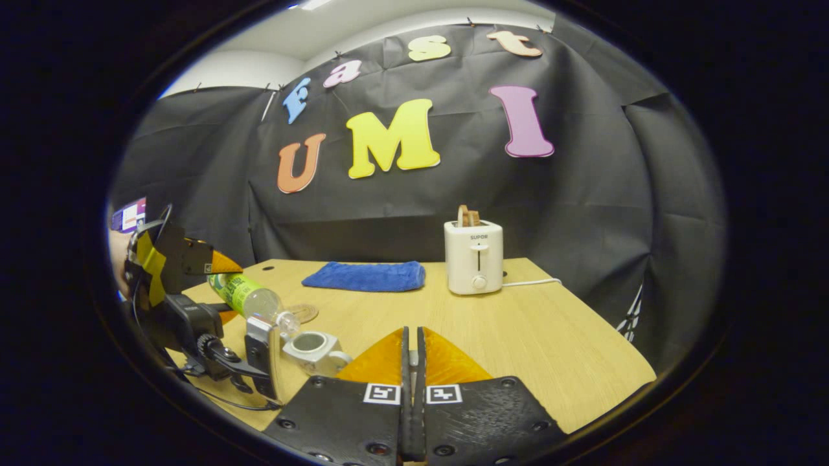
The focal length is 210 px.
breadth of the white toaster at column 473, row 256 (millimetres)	123
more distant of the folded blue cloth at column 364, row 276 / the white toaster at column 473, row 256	folded blue cloth
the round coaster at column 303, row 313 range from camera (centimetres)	36
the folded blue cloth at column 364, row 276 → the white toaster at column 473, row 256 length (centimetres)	31
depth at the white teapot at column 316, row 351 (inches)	7
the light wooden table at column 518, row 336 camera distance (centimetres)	25
